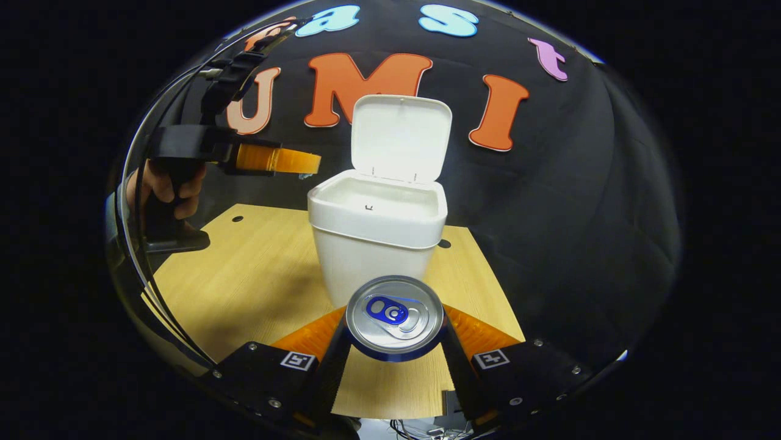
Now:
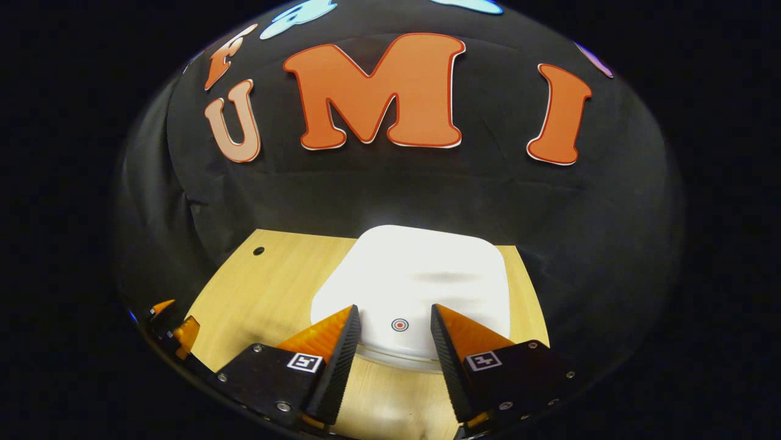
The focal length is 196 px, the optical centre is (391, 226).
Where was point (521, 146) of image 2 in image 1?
[465, 134]
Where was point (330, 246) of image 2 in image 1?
[304, 217]
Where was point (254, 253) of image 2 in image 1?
[233, 220]
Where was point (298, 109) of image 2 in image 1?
[309, 95]
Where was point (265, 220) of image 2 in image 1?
[247, 194]
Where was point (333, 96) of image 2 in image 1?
[337, 90]
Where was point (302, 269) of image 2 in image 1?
[277, 232]
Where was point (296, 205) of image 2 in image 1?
[282, 176]
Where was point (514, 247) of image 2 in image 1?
[466, 228]
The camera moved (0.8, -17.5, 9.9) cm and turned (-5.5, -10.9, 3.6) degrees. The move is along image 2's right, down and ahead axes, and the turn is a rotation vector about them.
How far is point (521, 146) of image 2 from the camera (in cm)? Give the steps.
Match in image 1: (465, 134)
Lens distortion: too large to triangulate
Estimated depth ≈ 31.1 cm
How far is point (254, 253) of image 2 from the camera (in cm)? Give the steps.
Match in image 1: (233, 220)
Lens distortion: too large to triangulate
Estimated depth ≈ 63.5 cm
